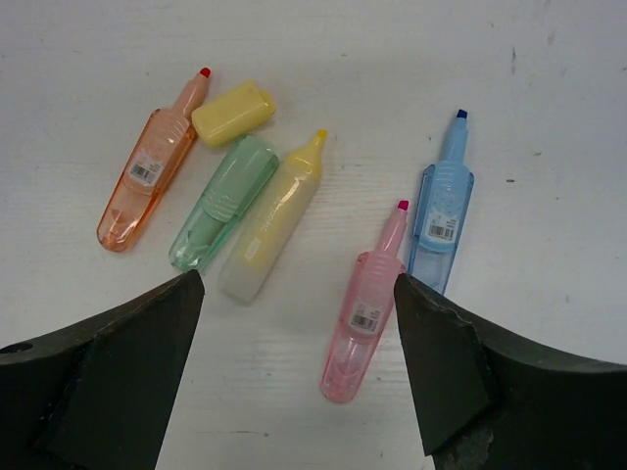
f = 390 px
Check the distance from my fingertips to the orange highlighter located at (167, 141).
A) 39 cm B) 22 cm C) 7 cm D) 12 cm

D) 12 cm

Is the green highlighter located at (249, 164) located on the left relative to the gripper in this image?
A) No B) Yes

B) Yes

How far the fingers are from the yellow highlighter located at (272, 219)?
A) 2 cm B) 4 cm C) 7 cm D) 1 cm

C) 7 cm

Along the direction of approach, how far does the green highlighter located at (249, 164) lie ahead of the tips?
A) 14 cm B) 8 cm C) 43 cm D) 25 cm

B) 8 cm

